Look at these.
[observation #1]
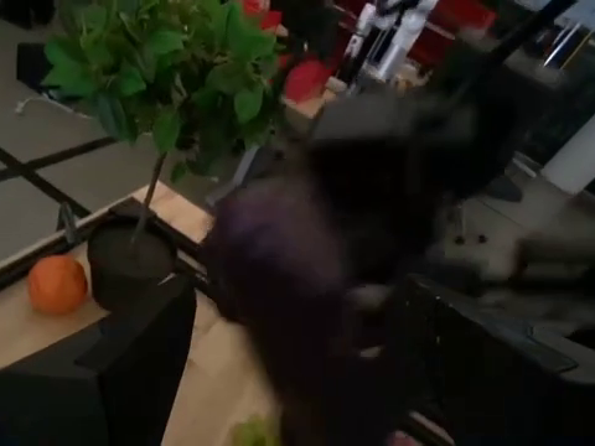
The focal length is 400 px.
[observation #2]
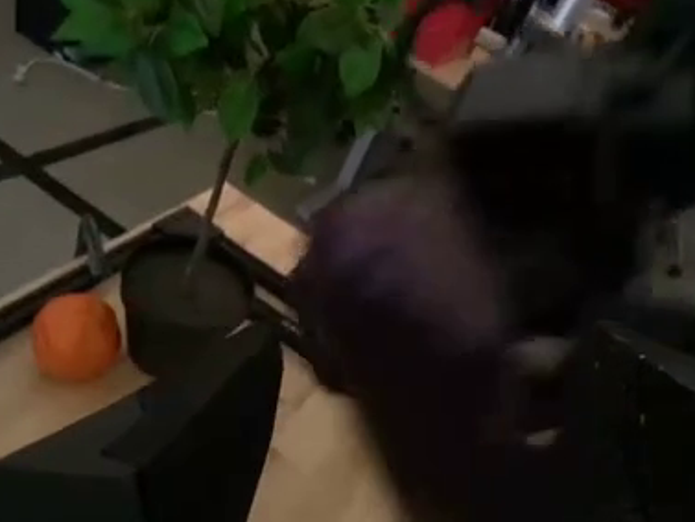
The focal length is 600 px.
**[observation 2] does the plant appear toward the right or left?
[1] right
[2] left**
[2] left

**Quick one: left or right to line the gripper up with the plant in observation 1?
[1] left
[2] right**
[1] left

